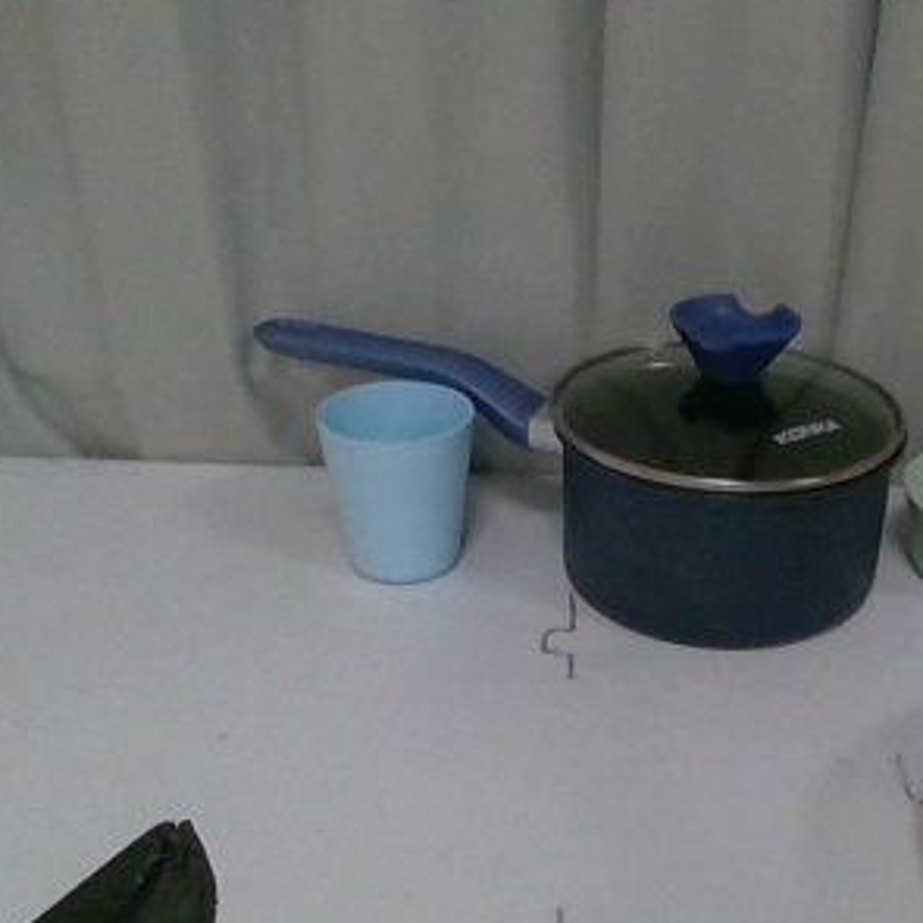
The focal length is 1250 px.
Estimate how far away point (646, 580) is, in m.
0.575
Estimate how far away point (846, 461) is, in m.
0.552
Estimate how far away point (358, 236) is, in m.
0.632
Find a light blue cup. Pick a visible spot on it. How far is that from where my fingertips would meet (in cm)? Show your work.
Where the fingertips would meet: at (688, 835), depth ≈ 10.2 cm
Light blue cup: at (395, 436), depth ≈ 63.9 cm
Ahead = object depth - fingertip depth = 63.9 - 10.2 = 53.7 cm
Right of the fingertips ≈ -10.2 cm
Down from the fingertips ≈ -9.1 cm
Straight-line distance = √(ahead² + right² + down²) = √(53.7² + (-10.2)² + (-9.1)²) = 55.4 cm
